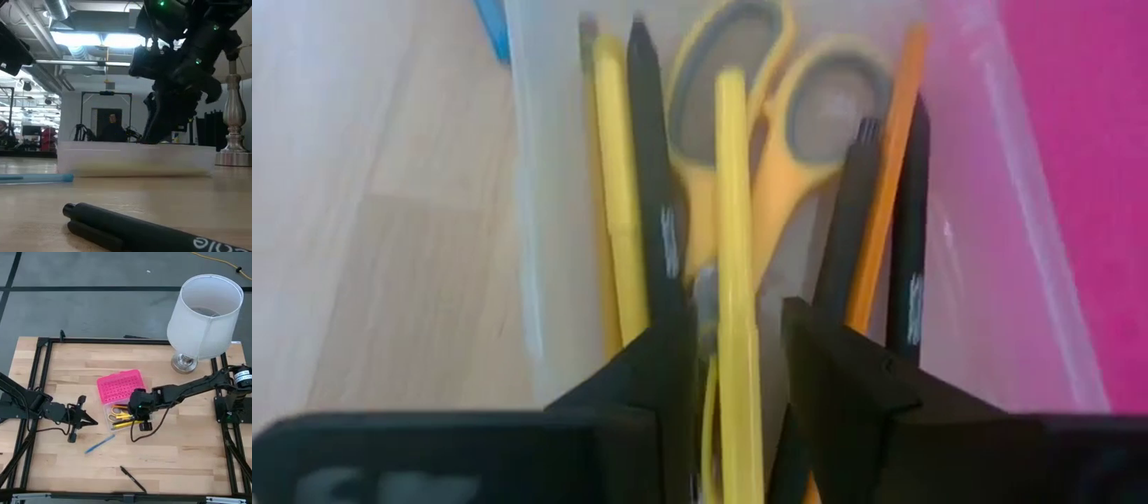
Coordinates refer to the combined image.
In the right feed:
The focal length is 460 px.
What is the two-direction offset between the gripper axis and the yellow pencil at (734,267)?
Left 0.1 cm, up 0.6 cm.
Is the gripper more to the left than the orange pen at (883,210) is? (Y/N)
Y.
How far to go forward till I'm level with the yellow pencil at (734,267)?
2.4 cm.
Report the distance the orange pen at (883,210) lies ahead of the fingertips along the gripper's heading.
3.7 cm.
